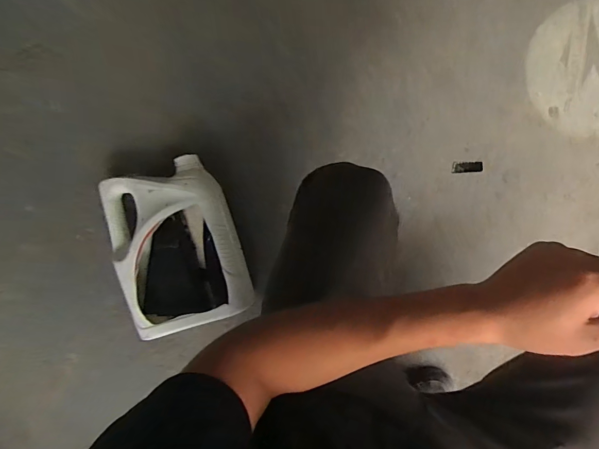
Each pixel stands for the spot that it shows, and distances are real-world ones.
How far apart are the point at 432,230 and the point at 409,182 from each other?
4.31 inches

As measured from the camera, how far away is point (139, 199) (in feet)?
2.330

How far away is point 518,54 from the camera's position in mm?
678

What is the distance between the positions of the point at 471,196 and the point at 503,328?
51.2cm

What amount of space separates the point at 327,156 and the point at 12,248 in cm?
63.2

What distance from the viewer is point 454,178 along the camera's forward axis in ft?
2.336

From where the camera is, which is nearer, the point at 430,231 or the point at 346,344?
the point at 346,344

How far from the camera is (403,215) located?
2.413 ft

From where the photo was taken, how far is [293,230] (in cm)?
49.5

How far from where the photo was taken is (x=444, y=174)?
0.716 meters

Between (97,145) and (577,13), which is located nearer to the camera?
(577,13)

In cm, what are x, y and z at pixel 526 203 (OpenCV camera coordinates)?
(46.6, -4.4, 71.0)

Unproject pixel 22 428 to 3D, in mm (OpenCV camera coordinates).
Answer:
(-624, 467, 961)

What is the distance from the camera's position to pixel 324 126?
725mm

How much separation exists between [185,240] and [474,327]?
589 mm

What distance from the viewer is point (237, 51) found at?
720mm

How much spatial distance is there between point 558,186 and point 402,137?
33.5cm

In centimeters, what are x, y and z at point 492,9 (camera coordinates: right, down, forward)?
(38.1, -42.5, 68.8)

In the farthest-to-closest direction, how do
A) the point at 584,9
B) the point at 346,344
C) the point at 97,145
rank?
1. the point at 97,145
2. the point at 584,9
3. the point at 346,344

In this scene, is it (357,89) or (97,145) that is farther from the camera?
(97,145)

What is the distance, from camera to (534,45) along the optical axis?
659mm

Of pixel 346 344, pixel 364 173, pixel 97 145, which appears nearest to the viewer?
pixel 346 344

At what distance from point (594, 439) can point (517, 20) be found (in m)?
0.721
